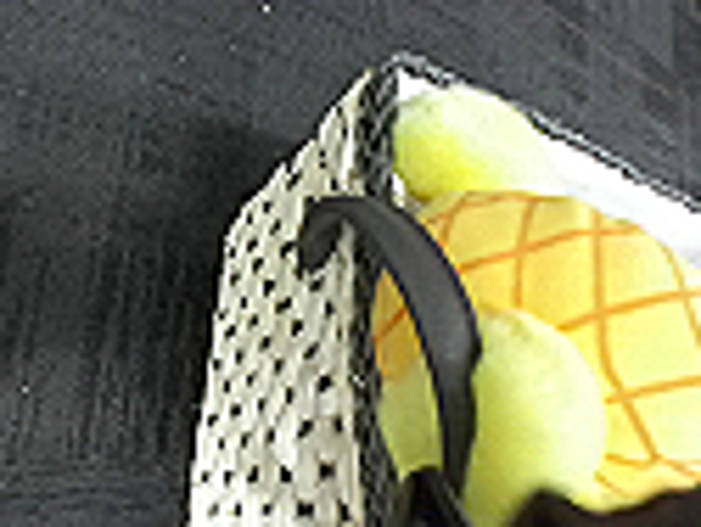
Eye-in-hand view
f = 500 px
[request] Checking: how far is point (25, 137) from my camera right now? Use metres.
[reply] 0.342 metres
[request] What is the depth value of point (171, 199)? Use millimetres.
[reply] 390 millimetres
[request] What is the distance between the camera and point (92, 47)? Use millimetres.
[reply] 372 millimetres
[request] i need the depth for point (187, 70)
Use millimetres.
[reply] 409 millimetres
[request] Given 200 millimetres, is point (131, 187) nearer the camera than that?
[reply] no
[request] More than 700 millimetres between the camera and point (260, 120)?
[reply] no
